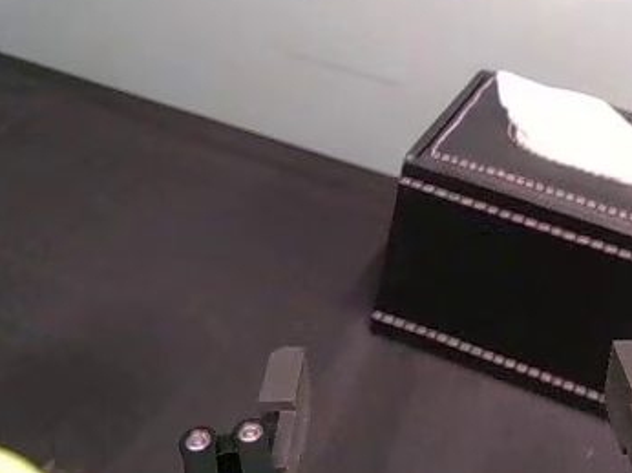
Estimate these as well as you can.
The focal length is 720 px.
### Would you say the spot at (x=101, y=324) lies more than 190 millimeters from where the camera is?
Yes.

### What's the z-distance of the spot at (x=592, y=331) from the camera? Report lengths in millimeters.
The camera is 288 millimeters from the spot at (x=592, y=331).

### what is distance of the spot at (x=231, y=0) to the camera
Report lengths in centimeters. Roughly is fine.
It's roughly 76 centimeters from the lens.

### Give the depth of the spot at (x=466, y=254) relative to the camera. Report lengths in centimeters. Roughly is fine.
30 centimeters.

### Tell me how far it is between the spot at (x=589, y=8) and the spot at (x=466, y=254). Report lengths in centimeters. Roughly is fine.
Close to 41 centimeters.

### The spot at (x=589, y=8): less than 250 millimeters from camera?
No.

